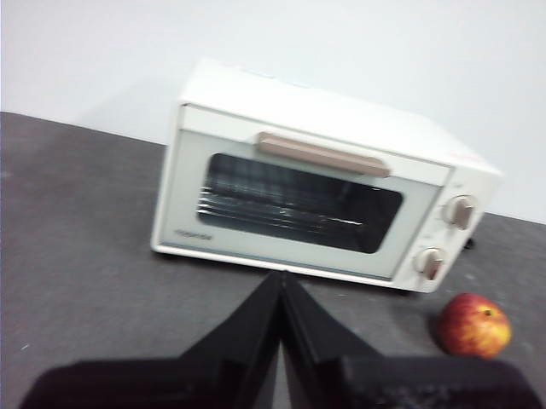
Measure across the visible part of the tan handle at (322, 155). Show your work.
True size ≈ 13.4 cm
Opposite edges: (257, 140), (390, 171)
Size in pixels = √((390 − 257)² + (171 − 140)²) = 137 px
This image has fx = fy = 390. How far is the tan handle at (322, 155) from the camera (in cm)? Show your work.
Distance = focal length × true size / size in pixels = 390 × 13.4 / 137 = 38.1 cm
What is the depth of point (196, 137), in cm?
36.8
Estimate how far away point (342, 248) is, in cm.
46.1
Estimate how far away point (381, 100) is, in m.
0.725
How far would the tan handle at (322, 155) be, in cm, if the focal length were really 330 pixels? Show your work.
Distance = focal length × true size / size in pixels = 330 × 13.4 / 137 = 32.3 cm
